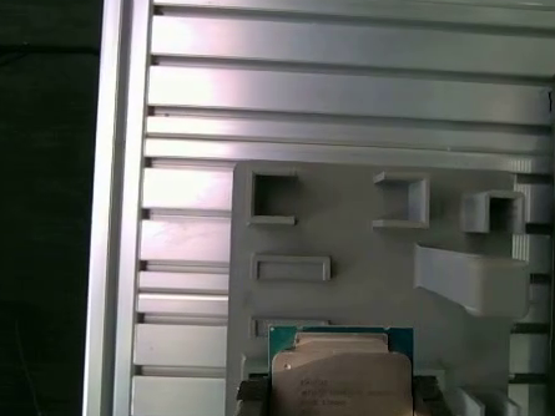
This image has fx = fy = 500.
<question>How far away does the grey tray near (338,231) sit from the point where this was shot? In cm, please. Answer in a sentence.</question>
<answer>The photo places the grey tray near (338,231) at a depth of 37.8 cm.</answer>
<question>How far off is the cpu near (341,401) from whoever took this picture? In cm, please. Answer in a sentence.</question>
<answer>The camera sees the cpu near (341,401) at a depth of 14.9 cm.</answer>
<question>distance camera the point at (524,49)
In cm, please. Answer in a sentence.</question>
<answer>The point at (524,49) lies at roughly 38.5 cm from the camera.</answer>
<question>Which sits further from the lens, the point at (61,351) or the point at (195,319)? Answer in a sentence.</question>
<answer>Between the point at (195,319) and the point at (61,351), the object deeper in the scene is the point at (61,351).</answer>
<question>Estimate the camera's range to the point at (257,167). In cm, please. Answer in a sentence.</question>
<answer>From where the picture was taken, the point at (257,167) is about 34.6 cm away.</answer>
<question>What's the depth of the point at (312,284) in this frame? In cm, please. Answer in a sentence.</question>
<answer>The point at (312,284) appears at a camera distance of 37.6 cm.</answer>
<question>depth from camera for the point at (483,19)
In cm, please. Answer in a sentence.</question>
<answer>Relative to the camera, the point at (483,19) sits at a depth of 38.6 cm.</answer>
